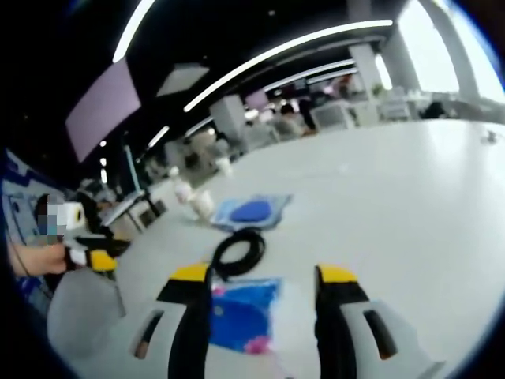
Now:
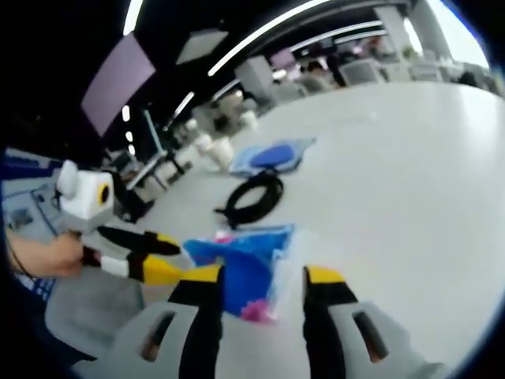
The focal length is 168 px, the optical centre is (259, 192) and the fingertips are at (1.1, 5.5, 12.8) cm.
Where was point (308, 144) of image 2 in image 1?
[284, 202]
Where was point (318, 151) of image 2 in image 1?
[295, 208]
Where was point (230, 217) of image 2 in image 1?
[220, 271]
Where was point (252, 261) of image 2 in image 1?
[250, 310]
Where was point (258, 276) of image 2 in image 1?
[256, 320]
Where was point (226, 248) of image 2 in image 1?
[224, 299]
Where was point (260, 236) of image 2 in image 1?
[251, 288]
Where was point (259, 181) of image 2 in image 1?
[242, 237]
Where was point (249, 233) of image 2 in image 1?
[240, 285]
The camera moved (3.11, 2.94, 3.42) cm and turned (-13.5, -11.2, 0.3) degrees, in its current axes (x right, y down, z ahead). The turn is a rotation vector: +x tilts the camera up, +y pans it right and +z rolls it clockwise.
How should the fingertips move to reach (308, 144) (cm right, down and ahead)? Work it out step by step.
Same point in image 1: (284, 202)
Lens distortion: too large to triangulate
Estimated depth: about 32.0 cm
Right of the camera: about 9.8 cm
Down from the camera: about -9.9 cm
From the fingertips = (right, down, depth) - fingertips = (9.8, -9.9, 32.0) - (1.1, 5.5, 12.8) = (8.7, -15.4, 19.2) cm
Would the fingertips close on that exact spot? no
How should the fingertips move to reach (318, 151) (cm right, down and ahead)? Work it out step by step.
Same point in image 1: (295, 208)
Lens distortion: too large to triangulate
Estimated depth: about 30.2 cm
Right of the camera: about 11.2 cm
Down from the camera: about -7.9 cm
From the fingertips = (right, down, depth) - fingertips = (11.2, -7.9, 30.2) - (1.1, 5.5, 12.8) = (10.1, -13.4, 17.4) cm
Would the fingertips close on that exact spot? no
